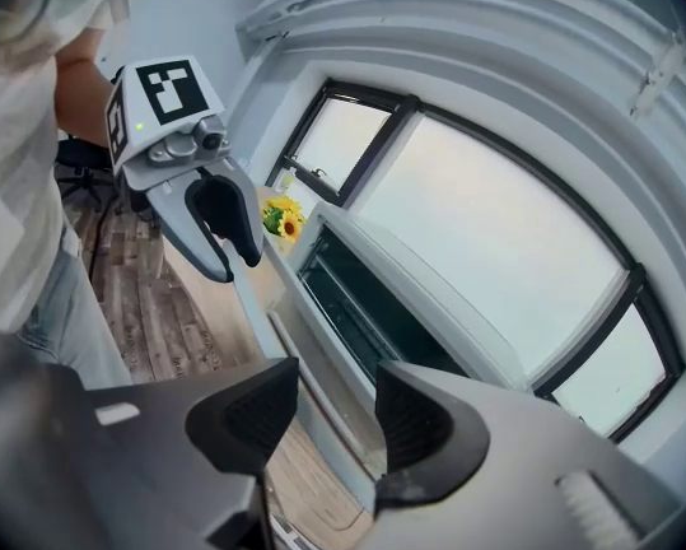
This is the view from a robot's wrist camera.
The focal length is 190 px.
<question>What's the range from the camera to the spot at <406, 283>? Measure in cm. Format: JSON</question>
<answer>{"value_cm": 21.0}</answer>
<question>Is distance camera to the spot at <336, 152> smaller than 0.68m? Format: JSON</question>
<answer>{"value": false}</answer>
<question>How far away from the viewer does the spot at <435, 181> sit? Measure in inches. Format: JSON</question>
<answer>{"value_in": 40.5}</answer>
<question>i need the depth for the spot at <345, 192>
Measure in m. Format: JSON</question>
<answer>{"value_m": 1.276}</answer>
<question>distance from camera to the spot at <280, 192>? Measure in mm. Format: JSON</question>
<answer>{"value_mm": 1204}</answer>
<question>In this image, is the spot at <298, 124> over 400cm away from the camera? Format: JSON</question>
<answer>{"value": false}</answer>
